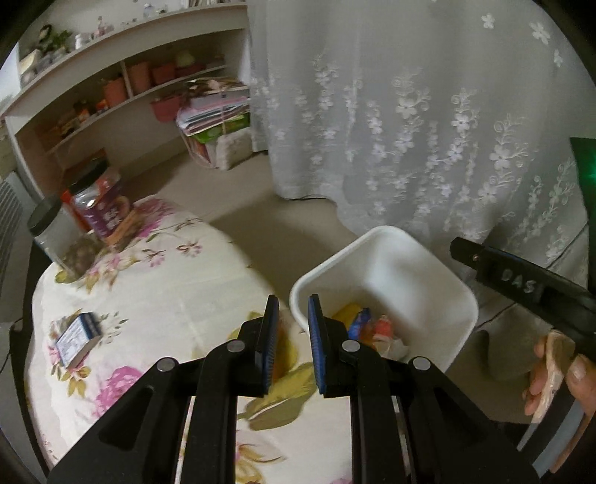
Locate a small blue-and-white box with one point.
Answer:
[76,337]

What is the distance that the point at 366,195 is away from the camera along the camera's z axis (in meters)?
0.536

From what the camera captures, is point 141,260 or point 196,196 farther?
point 196,196

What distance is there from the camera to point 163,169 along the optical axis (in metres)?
1.046

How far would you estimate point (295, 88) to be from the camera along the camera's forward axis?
0.476 meters

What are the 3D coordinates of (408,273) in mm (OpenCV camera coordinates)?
(205, 48, 371)

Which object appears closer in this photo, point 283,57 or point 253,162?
point 283,57

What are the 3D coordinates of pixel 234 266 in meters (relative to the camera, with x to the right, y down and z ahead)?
(-0.087, 0.029, 0.325)

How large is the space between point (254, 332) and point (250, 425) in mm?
192

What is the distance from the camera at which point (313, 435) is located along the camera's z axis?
0.180m

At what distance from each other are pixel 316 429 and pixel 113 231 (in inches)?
17.16

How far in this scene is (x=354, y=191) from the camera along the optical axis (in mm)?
563

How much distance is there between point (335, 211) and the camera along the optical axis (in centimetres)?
75.5

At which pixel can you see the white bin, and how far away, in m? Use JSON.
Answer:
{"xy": [373, 231], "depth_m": 0.352}

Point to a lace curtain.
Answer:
(409,129)

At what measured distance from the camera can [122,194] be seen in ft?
1.064

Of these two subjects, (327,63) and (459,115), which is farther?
(327,63)

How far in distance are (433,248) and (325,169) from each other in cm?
39.6

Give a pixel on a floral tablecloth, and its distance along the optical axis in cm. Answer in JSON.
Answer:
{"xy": [167, 279], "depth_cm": 31.0}

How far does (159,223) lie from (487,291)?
0.704m

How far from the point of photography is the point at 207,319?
27.3cm
